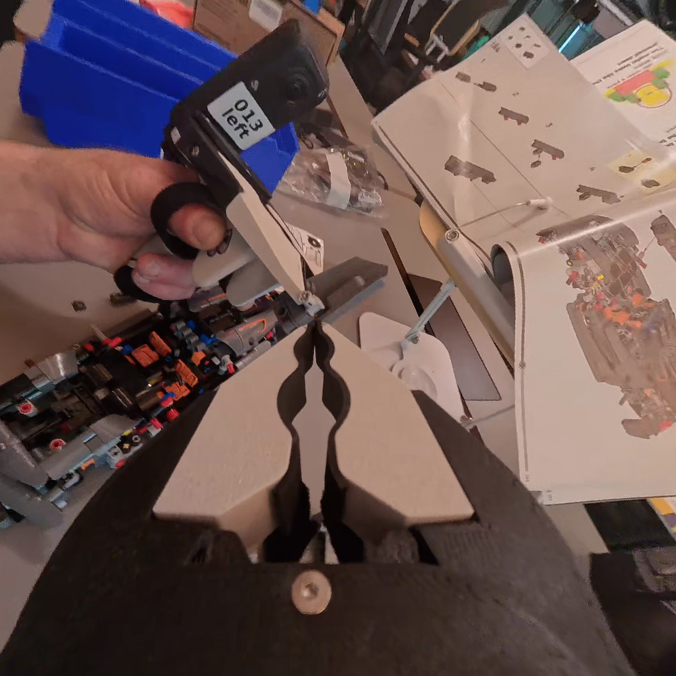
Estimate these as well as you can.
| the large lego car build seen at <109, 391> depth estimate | 23.2 centimeters |
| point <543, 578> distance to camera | 5.5 centimeters |
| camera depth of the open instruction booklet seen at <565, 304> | 27.2 centimeters |
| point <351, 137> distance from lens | 86.6 centimeters |
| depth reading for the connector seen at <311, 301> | 16.8 centimeters |
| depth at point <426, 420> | 8.6 centimeters |
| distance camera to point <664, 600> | 35.6 centimeters |
